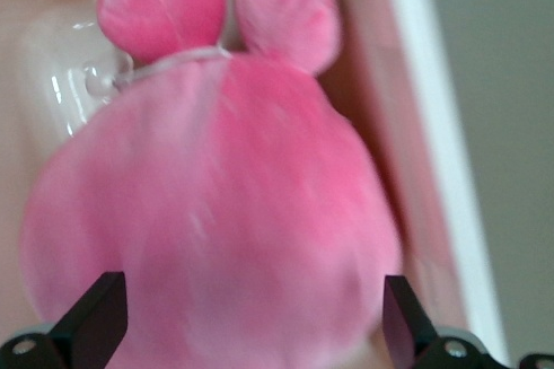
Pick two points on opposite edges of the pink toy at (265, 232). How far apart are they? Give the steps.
True span ≈ 14.2 cm
Edge pixels: (128, 87), (364, 337)
Apparent span = √((364 - 128)² + (337 - 87)²) = 344 px
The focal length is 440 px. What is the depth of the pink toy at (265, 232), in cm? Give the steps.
Distance = focal length · true span / apparent span = 440 · 14.2 / 344 = 18.2 cm
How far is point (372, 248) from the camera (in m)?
0.176
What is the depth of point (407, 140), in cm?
20.2
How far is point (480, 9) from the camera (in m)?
0.290
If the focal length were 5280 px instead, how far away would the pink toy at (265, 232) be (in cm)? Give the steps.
Distance = focal length · true span / apparent span = 5280 · 14.2 / 344 = 218.0 cm
